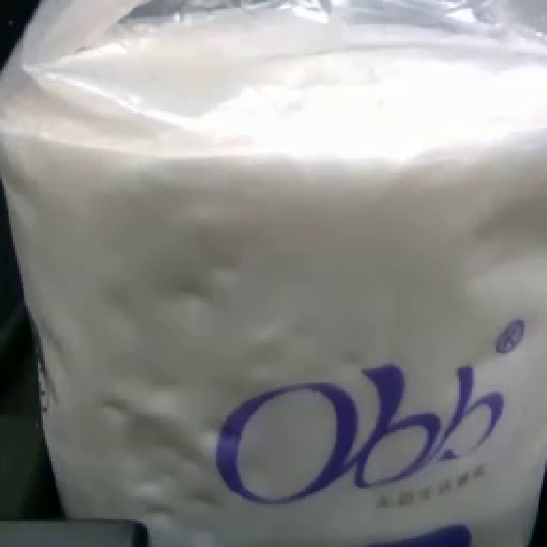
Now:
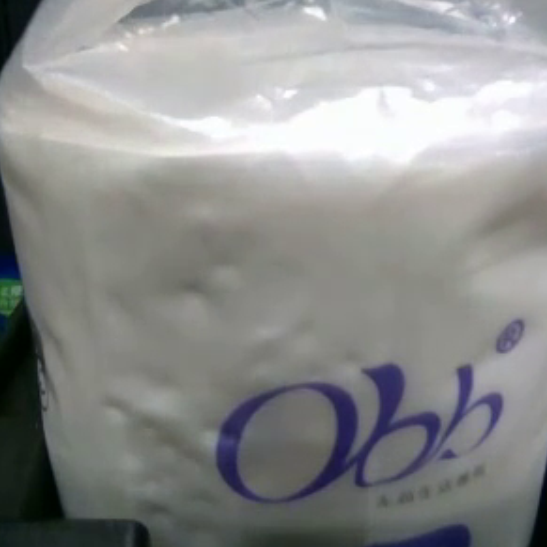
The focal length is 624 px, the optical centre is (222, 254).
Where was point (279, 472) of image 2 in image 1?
moved
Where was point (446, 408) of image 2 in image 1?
moved
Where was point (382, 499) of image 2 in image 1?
moved
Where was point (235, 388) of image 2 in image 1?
moved
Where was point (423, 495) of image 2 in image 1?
moved
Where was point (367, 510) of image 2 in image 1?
moved
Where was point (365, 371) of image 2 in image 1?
moved
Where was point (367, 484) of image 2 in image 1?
moved
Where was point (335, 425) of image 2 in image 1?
moved
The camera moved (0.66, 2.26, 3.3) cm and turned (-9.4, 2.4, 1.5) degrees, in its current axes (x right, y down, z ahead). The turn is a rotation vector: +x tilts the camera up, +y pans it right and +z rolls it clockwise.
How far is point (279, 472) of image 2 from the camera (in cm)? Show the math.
Match in image 1: it moved, so can't triangulate
Depth by eye ~ 7.1 cm
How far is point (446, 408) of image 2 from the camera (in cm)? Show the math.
Match in image 1: it moved, so can't triangulate
Depth by eye ~ 6.9 cm
